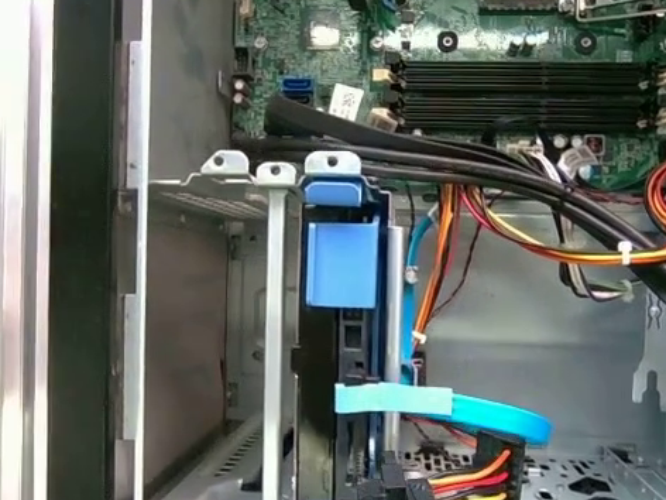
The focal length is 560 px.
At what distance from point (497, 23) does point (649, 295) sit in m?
0.168

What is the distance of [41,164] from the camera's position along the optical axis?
0.364m

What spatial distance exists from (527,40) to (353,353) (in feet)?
0.715

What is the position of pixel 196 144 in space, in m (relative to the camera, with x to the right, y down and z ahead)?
(-0.067, -0.051, 0.281)

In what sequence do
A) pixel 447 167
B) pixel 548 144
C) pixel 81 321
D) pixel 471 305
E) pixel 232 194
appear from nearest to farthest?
pixel 81 321, pixel 232 194, pixel 447 167, pixel 548 144, pixel 471 305

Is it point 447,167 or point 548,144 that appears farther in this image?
point 548,144

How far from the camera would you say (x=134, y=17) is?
0.176 m

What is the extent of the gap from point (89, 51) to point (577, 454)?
1.022 ft

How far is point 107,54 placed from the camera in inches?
6.69

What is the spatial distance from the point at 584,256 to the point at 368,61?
0.167 m

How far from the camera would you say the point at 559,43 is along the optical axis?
1.003 ft

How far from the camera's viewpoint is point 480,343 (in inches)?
12.73

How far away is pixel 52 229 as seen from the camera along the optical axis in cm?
17.1

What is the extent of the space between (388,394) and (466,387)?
0.174 m

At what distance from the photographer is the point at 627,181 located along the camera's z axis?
29.8 centimetres

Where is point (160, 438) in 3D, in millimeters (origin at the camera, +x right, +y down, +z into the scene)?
(-72, 78, 231)

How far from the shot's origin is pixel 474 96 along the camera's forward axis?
30.8 cm

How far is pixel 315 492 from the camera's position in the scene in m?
0.178

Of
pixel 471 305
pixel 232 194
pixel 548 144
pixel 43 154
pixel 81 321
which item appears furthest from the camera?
pixel 43 154

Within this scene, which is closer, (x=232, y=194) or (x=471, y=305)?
(x=232, y=194)

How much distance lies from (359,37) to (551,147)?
0.123 metres

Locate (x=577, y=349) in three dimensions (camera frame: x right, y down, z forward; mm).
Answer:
(143, 58, 316)

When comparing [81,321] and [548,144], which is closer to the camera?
[81,321]
